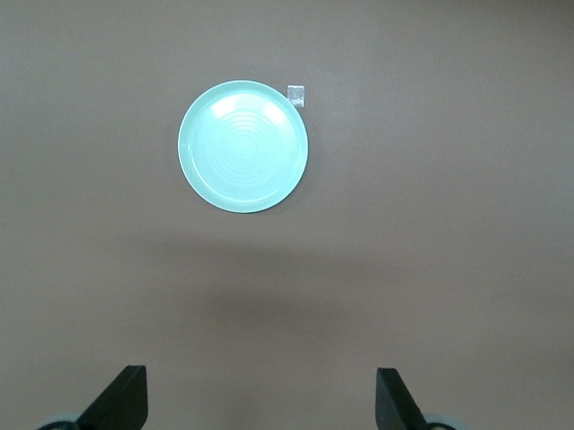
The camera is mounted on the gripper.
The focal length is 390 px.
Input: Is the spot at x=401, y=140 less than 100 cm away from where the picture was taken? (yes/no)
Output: yes
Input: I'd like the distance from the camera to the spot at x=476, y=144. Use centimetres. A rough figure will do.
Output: 57
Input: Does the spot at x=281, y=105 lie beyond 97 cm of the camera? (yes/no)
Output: no
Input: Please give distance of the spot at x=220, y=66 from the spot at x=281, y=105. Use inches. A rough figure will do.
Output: 4
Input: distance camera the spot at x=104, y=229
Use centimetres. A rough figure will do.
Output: 59
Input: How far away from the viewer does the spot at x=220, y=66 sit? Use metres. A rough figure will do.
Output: 0.56
